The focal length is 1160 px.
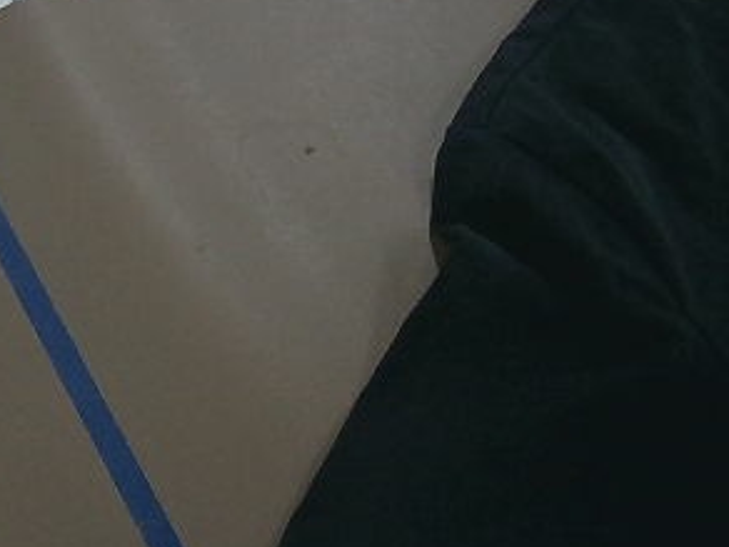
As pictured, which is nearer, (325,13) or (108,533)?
(108,533)

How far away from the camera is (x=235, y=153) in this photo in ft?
1.473

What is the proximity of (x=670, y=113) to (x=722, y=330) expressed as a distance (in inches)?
3.61

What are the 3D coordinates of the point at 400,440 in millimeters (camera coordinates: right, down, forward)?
(12, 56, 405)

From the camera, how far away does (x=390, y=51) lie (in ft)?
1.568

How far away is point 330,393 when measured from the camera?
41.4 centimetres

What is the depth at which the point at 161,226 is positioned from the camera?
432mm

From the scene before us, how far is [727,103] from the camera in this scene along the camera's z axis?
1.558 feet

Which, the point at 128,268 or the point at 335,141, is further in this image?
the point at 335,141

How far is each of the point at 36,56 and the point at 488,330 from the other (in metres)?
0.209

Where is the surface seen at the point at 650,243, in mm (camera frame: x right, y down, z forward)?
(102, -11, 435)

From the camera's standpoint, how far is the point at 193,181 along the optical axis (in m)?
0.442

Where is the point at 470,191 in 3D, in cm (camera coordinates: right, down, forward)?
(3.9, -3.1, 44.1)

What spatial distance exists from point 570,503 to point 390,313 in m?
0.088

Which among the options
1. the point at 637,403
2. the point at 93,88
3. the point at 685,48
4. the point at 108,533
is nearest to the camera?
the point at 108,533

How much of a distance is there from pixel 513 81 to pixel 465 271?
0.086 metres

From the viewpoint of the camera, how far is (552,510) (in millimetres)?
401

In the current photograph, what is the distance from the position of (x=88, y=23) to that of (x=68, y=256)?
10.6 centimetres

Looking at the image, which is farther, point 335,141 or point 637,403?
point 335,141

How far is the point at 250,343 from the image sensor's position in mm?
417

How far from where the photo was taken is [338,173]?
45.1 cm

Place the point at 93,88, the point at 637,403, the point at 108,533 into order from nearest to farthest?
the point at 108,533 → the point at 637,403 → the point at 93,88

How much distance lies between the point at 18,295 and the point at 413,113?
17.0 centimetres
